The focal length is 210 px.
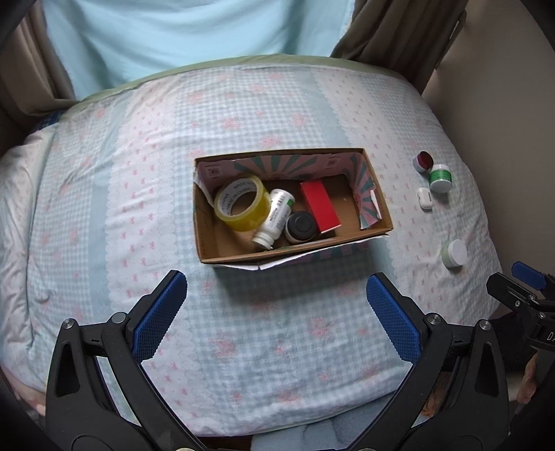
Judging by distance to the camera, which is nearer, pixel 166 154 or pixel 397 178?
pixel 166 154

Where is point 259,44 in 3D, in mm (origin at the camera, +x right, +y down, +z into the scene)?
(-78, -742, 729)

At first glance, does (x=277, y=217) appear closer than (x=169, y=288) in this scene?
No

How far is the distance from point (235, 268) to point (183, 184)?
207 millimetres

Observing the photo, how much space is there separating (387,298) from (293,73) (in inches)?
27.08

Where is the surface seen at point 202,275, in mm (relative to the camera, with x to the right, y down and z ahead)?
(-136, 116, 360)

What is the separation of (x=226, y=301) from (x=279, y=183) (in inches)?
9.88

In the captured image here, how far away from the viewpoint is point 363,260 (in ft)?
1.33

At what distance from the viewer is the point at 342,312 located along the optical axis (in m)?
0.36

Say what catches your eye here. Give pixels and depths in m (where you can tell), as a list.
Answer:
- yellow tape roll (242,207)
- open cardboard box (236,256): 0.287 m
- checked bedspread (103,215): 0.369 m
- white bottle (275,220): 0.365 m
- black-lidded jar (300,227): 0.366 m
- red box (319,206): 0.390 m

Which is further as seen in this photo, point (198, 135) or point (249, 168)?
point (198, 135)

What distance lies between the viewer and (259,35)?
26.91 inches

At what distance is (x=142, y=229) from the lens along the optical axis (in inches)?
14.64

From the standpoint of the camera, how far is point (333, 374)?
30.9 cm

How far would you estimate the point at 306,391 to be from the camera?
0.29m

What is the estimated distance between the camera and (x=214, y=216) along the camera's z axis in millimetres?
398

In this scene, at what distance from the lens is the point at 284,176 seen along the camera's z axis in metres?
0.42

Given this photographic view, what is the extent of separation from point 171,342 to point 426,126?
0.95 metres
